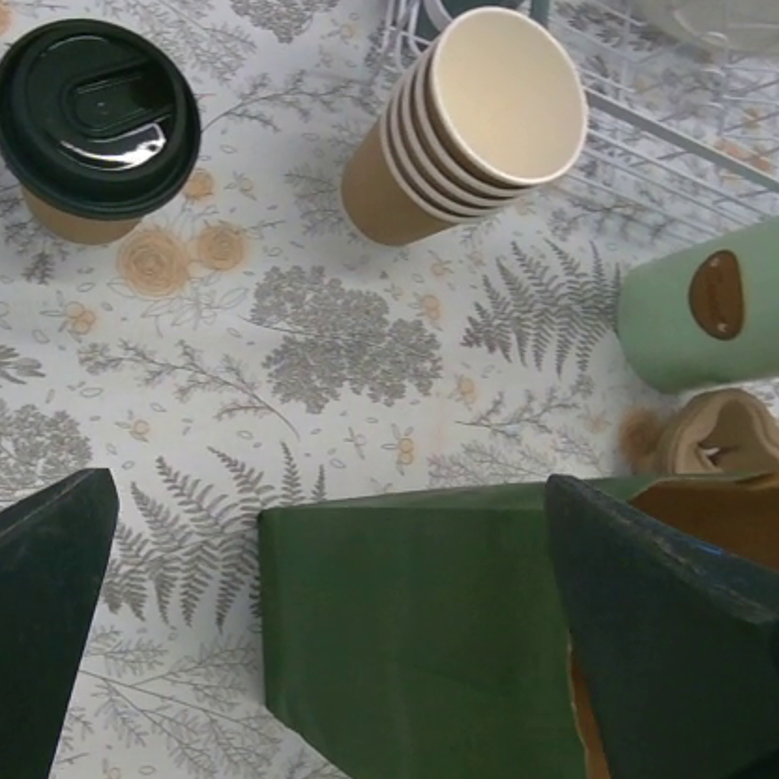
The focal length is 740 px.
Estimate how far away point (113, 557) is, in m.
0.39
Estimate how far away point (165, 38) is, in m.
0.43
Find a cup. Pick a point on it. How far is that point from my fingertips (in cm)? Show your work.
Where the fingertips would meet: pixel (326, 489), depth ≈ 14.9 cm
Cup: pixel (92, 107), depth ≈ 30.8 cm
Forward = object depth - fingertip depth = 30.8 - 14.9 = 15.9 cm
Right of the fingertips ≈ -10.0 cm
Down from the fingertips ≈ -14.1 cm
Distance = √(forward² + right² + down²) = √(15.9² + (-10.0)² + (-14.1)²) = 23.5 cm
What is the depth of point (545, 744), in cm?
20.1
